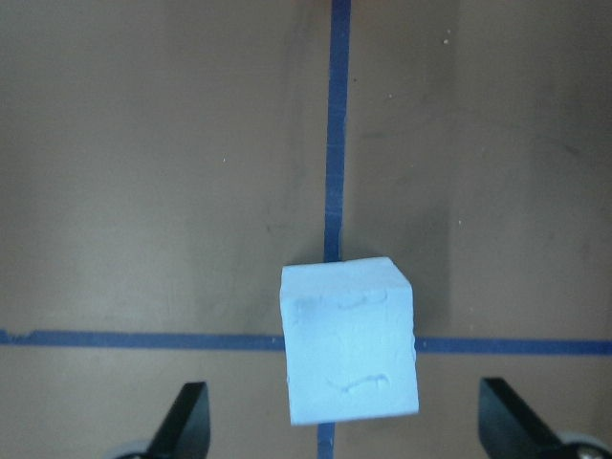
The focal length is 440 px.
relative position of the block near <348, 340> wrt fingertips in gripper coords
right by 0.01m / up by 0.00m / forward by 0.04m
